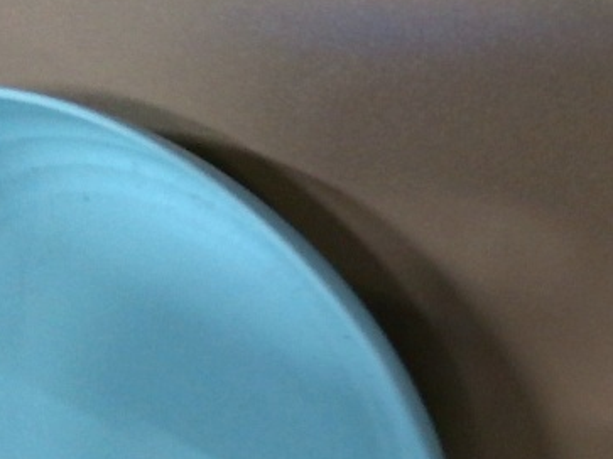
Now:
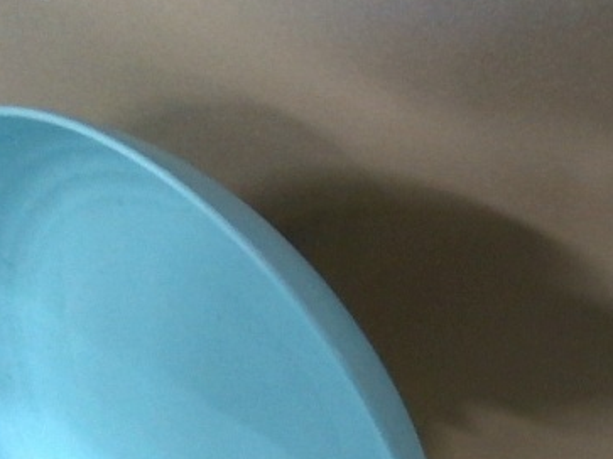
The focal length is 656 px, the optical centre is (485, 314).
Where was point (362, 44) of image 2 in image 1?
out of view
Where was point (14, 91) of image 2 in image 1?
out of view
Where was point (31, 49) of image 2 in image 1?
out of view
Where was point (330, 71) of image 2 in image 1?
out of view
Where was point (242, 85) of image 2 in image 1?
[70, 16]
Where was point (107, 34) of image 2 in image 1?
out of view
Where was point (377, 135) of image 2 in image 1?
[255, 85]
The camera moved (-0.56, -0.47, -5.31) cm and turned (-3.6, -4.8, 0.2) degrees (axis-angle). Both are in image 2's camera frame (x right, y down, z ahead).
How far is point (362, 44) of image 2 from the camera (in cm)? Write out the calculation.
Same point in image 1: out of view, so can't triangulate
Depth by eye ~ 18.0 cm
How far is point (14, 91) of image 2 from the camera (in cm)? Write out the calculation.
Same point in image 1: out of view, so can't triangulate
Depth by eye ~ 23.5 cm
